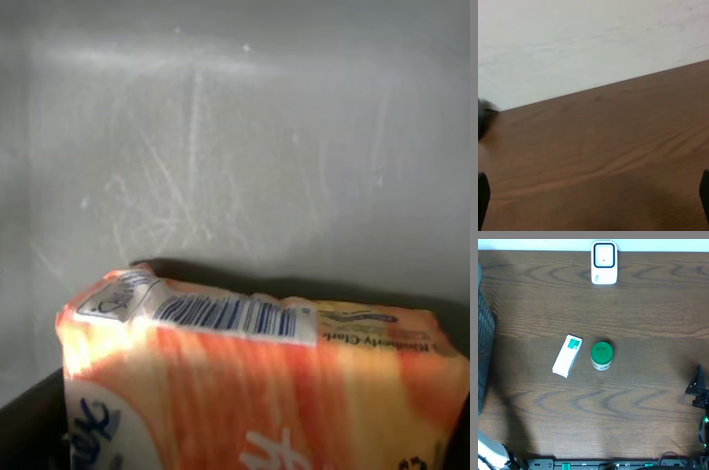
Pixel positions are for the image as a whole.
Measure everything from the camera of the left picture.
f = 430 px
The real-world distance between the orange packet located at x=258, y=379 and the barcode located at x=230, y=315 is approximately 1.2 centimeters.
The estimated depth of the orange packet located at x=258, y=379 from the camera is 6.5 centimeters.
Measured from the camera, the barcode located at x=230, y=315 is 7.2 centimeters away.
